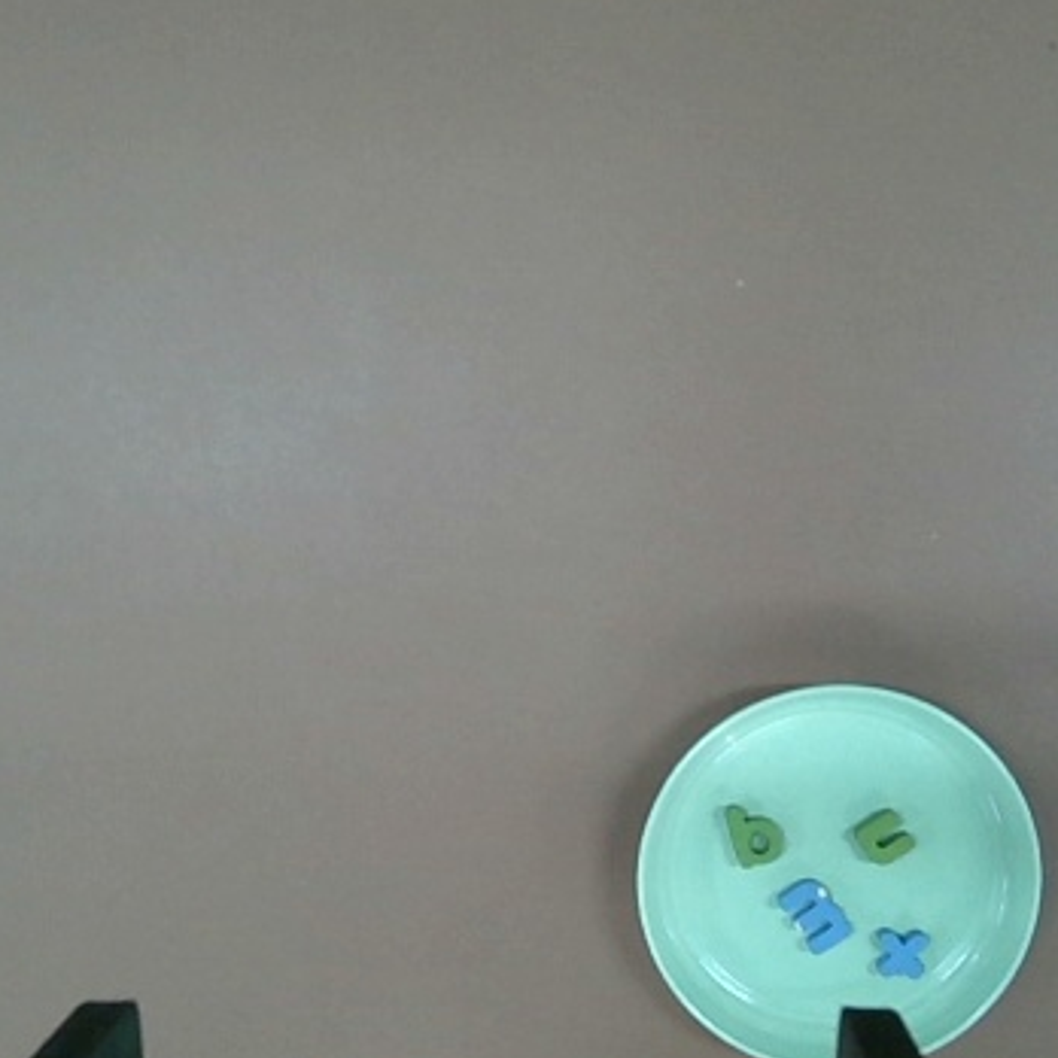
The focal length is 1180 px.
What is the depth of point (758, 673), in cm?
60.7
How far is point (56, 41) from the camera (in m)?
0.59
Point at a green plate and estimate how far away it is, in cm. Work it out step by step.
Position in the image: (773, 874)
Edges: (644, 916), (1033, 834)
Size in pixels = √((1033 - 644)² + (916 - 834)²) = 398 px
True size ≈ 19.8 cm
Depth = focal length × true size / size in pixels = 1180 × 19.8 / 398 = 58.7 cm
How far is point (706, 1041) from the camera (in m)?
0.63
